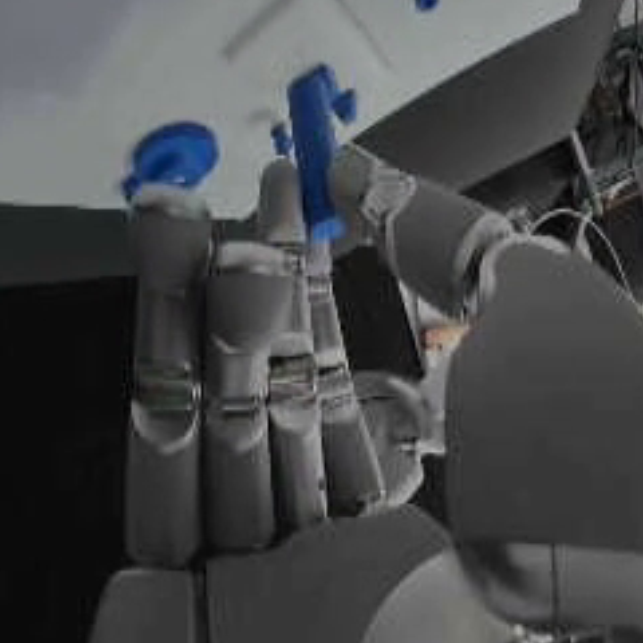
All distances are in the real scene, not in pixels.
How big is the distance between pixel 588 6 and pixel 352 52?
0.223 m

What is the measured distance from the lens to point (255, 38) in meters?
0.179

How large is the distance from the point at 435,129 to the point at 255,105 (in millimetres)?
242

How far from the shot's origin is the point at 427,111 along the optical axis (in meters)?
0.338

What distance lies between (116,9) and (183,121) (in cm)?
9.5

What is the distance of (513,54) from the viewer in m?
0.268

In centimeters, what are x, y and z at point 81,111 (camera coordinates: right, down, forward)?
(-14.2, -9.2, 17.2)

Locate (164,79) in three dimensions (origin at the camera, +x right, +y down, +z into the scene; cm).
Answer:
(-9.4, -10.8, 18.0)

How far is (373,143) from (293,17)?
0.708 ft

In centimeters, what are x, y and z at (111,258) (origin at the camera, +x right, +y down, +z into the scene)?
(-24.0, -5.3, 37.4)

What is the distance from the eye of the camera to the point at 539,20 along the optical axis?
0.218 m

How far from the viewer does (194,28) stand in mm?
157

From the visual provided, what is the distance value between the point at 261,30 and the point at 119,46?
7.6cm

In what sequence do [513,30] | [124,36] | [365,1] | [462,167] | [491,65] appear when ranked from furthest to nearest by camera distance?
[462,167], [491,65], [513,30], [365,1], [124,36]

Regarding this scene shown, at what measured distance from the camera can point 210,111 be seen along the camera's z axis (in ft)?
0.733

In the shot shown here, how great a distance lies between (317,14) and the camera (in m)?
0.176

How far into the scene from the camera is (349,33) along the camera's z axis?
19.6 centimetres

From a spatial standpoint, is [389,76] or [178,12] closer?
[178,12]

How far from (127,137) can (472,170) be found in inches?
22.08

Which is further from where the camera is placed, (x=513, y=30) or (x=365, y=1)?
(x=513, y=30)

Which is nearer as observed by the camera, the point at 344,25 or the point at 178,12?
the point at 178,12

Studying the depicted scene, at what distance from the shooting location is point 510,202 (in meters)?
1.228

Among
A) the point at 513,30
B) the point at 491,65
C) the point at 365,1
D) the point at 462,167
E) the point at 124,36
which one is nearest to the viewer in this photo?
the point at 124,36
